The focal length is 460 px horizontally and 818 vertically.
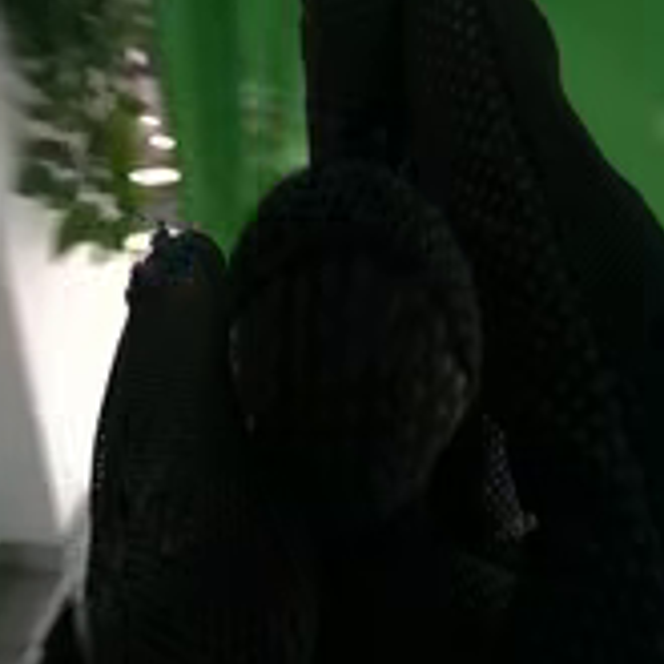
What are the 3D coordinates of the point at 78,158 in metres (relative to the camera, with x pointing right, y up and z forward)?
(-1.501, 0.576, 2.624)

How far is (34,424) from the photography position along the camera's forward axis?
2.63 metres

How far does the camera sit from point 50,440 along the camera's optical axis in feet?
8.86

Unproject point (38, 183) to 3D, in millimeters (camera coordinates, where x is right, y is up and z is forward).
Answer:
(-1696, 483, 2557)

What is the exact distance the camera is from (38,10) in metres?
2.40

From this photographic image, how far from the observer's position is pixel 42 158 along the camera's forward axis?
8.449ft

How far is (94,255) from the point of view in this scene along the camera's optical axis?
2.95 m

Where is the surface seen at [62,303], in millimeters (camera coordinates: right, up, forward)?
(-1643, 97, 2731)

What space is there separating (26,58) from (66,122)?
27.0cm

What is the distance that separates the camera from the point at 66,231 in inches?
107.80

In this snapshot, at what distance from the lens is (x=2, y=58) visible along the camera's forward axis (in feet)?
7.66

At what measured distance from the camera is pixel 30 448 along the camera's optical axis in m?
2.67

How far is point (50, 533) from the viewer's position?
280.2 cm
